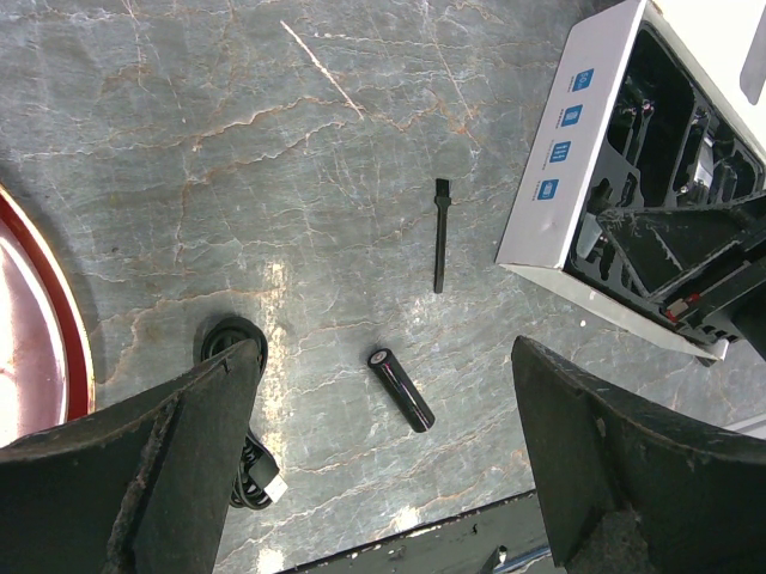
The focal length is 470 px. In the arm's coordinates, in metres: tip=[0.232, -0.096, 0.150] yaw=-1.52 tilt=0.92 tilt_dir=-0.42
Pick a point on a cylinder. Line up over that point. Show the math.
Cylinder: at (381, 361)
Where the gripper would land: (261, 301)
Error right in the image ~ 0.073 m
Error up in the image ~ -0.043 m
Image right, in the arm's axes = (cos(yaw), sin(yaw)) = (cos(-1.52), sin(-1.52)) = (0.051, -0.999)
Image up, in the arm's axes = (-sin(yaw), cos(yaw)) = (0.999, 0.051)
Move = error right * image right + error up * image up = 0.073 * (0.051, -0.999) + (-0.043) * (0.999, 0.051) = (-0.039, -0.075) m
New position = tip + move = (0.232, -0.096) + (-0.039, -0.075) = (0.193, -0.171) m
Distance to move = sqrt((-0.039)**2 + (-0.075)**2) = 0.085 m
Lined up already (within 0.02 m)? 0.085 >= 0.02, so no
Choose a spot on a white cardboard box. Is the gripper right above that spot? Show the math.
White cardboard box: at (709, 35)
Where the gripper would land: (261, 301)
Error right in the image ~ 0.341 m
Error up in the image ~ 0.197 m
Image right, in the arm's axes = (cos(yaw), sin(yaw)) = (cos(-1.52), sin(-1.52)) = (0.051, -0.999)
Image up, in the arm's axes = (-sin(yaw), cos(yaw)) = (0.999, 0.051)
Move = error right * image right + error up * image up = 0.341 * (0.051, -0.999) + 0.197 * (0.999, 0.051) = (0.214, -0.331) m
New position = tip + move = (0.232, -0.096) + (0.214, -0.331) = (0.446, -0.427) m
Distance to move = sqrt(0.214**2 + (-0.331)**2) = 0.394 m
Lined up (within 0.02 m)? 0.394 >= 0.02, so no
